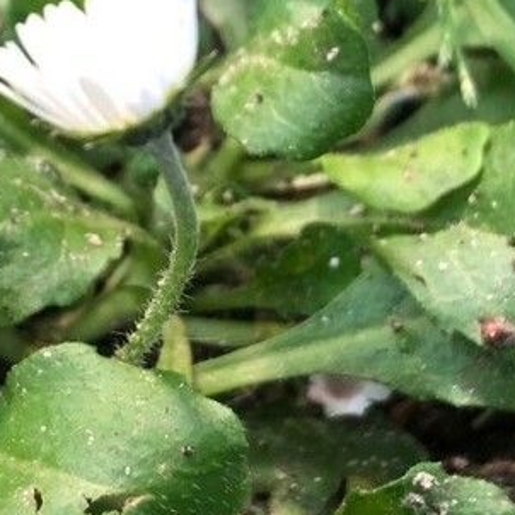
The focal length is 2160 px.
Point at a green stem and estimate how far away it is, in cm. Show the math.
Pixel: (176, 253)
Opposite edges: (140, 364), (169, 132)
Apparent size = √((169 - 140)² + (364 - 132)²) = 234 px
Actual size ≈ 1.8 cm
Depth = focal length × actual size / apparent size = 2160 × 1.8 / 234 = 16.6 cm
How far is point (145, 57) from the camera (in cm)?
15.9
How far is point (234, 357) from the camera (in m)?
0.190
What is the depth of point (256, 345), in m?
0.190
